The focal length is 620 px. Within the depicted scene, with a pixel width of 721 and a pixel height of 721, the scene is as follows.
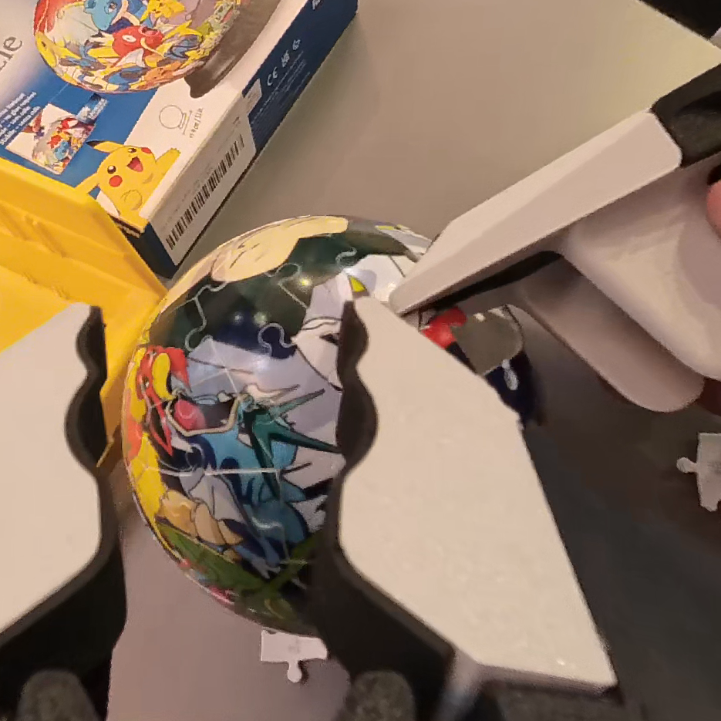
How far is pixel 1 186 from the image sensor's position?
0.713 ft

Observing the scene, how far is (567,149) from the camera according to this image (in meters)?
0.321

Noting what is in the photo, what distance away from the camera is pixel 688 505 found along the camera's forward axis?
0.263 meters

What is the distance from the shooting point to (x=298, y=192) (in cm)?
31.8

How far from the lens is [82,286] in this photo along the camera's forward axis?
0.882ft

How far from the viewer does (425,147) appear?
32.5 cm

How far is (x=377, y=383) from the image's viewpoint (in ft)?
0.336
